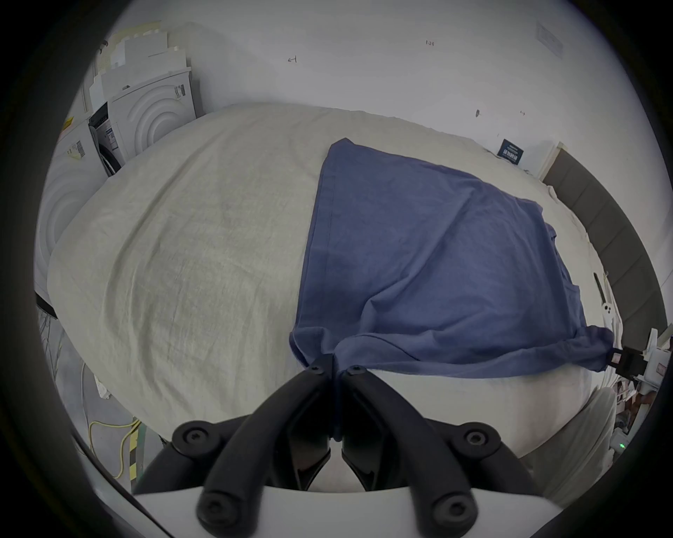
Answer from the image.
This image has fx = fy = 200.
How far is the spot at pixel (479, 325) from me, looking through this camera? Answer in centimetres. 19.6 centimetres
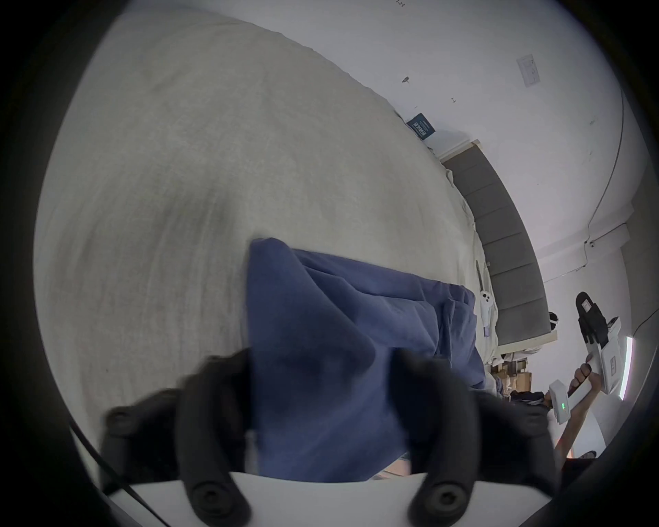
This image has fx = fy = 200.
How far is the spot at pixel (456, 123) from me, looking through this camera? Answer in centimetres. 82.3 centimetres
